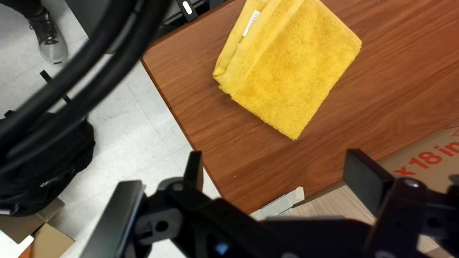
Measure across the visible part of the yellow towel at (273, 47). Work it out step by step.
True size ≈ 17.4 cm
Opposite edges: (236, 21), (330, 89)
Apparent size = √((330 − 236)² + (89 − 21)²) = 116 px
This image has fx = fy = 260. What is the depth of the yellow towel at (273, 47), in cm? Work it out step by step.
Distance = focal length × true size / apparent size = 260 × 17.4 / 116 = 39.0 cm
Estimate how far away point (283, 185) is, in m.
0.46
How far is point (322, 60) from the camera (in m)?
0.39
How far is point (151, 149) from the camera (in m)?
1.19
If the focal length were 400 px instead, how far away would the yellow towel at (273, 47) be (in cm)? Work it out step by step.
Distance = focal length × true size / apparent size = 400 × 17.4 / 116 = 60.0 cm
